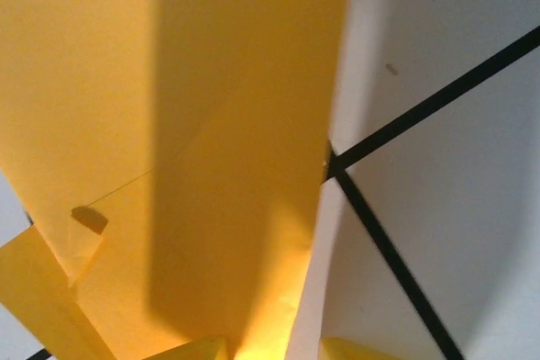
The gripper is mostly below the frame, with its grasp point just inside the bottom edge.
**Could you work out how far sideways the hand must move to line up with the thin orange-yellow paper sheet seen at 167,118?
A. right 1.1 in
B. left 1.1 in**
B

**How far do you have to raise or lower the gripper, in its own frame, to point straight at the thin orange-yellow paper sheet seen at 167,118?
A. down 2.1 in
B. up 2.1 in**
B

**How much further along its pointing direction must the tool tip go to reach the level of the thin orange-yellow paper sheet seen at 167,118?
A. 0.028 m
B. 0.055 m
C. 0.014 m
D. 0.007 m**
A

